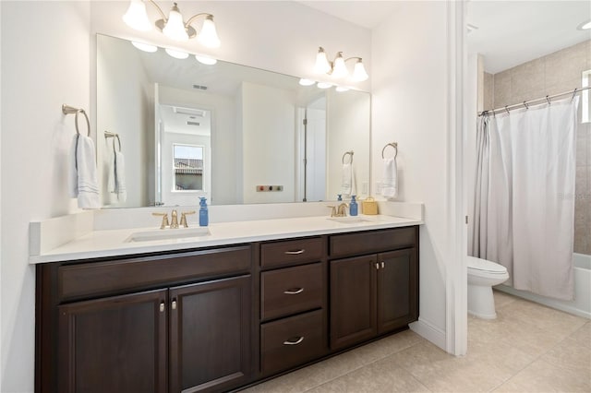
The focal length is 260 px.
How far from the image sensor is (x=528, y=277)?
8.13ft

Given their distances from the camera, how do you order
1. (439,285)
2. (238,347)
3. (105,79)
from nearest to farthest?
(238,347)
(105,79)
(439,285)

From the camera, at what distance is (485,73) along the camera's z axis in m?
3.33

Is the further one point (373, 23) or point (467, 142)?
point (373, 23)

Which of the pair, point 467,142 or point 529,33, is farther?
point 529,33

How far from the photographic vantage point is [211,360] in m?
1.24

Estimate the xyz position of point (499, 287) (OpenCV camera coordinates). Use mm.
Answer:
(2174, 971, 2742)

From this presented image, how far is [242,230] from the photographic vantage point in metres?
1.52

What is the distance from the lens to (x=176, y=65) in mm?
1716

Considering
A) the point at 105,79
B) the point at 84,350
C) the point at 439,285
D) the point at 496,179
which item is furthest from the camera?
the point at 496,179

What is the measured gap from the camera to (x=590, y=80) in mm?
2592

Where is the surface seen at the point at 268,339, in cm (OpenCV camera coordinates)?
(-15, 76, 137)

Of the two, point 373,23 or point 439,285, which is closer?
point 439,285

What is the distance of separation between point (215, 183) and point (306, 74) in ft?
3.90

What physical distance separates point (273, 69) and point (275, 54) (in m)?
0.12

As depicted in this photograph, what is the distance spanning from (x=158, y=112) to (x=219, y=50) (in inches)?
24.6

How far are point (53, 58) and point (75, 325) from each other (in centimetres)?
113

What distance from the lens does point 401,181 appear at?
211 cm

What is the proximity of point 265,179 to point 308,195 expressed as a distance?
0.41 metres

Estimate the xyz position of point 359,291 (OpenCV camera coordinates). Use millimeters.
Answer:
(414, 610, 1655)

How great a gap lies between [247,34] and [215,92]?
0.52 m

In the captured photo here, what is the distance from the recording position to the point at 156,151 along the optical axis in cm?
169

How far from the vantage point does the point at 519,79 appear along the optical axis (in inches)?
122
